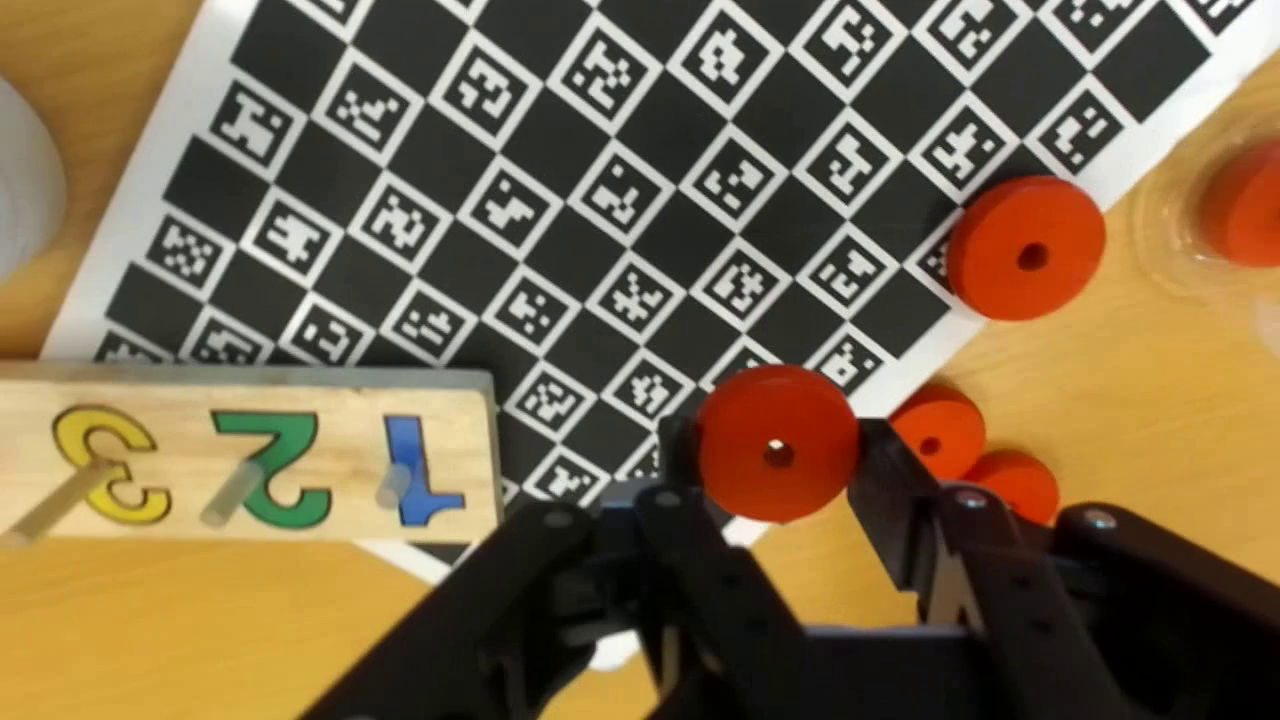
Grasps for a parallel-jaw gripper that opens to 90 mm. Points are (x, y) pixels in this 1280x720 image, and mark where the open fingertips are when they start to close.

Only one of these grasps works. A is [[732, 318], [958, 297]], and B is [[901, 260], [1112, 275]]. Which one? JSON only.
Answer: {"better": "B", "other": "finger_hits_object"}

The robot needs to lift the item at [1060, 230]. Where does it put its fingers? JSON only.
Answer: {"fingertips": [[939, 335], [1099, 140]]}

